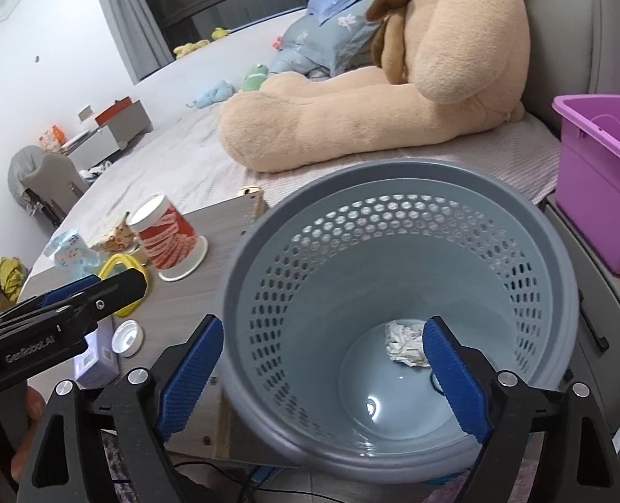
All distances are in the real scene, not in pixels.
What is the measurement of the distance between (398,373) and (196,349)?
34.5cm

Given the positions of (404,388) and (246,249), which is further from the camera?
(404,388)

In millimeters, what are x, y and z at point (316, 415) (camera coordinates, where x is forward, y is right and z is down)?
(233, 5, 149)

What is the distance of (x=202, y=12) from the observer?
1681mm

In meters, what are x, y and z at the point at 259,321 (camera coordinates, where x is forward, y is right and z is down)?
(0.243, -0.044, 0.060)

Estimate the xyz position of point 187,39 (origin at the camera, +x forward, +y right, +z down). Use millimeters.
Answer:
(1824, -1093, -1812)

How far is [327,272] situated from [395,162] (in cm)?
14.2

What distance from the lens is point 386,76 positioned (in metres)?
0.590

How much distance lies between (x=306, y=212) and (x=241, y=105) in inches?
14.57

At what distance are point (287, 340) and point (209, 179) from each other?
1.844 feet

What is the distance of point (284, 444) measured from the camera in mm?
126

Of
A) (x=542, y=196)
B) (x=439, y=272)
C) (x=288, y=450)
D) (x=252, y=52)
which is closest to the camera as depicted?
(x=288, y=450)

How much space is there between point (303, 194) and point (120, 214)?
31.10 inches

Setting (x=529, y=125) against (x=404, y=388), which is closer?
(x=404, y=388)

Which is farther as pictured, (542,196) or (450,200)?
(542,196)

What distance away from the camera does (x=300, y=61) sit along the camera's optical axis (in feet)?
2.993

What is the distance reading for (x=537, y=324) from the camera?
0.503 ft

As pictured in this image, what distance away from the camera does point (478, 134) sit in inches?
18.83

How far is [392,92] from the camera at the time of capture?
46.1 cm

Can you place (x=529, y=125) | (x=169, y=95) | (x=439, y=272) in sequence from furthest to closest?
(x=169, y=95) > (x=529, y=125) > (x=439, y=272)

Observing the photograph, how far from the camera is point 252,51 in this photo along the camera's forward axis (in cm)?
140.5

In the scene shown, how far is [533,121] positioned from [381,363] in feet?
2.010

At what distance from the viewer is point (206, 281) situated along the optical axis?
0.280 m
